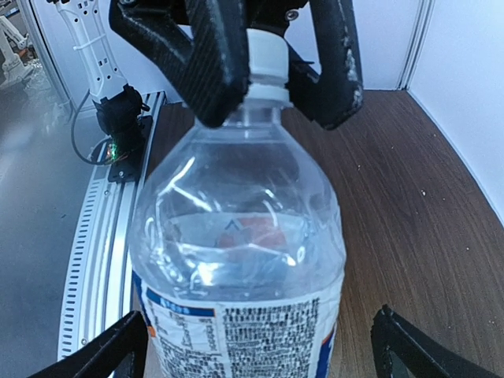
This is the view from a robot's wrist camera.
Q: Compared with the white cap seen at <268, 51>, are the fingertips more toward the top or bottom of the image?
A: The fingertips are closer to the bottom edge than the white cap seen at <268, 51>.
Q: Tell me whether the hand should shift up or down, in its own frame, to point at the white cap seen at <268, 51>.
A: The gripper should go up.
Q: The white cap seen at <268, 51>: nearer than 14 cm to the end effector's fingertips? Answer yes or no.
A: Yes.
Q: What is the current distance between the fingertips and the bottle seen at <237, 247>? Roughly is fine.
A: 2 in in a straight line.
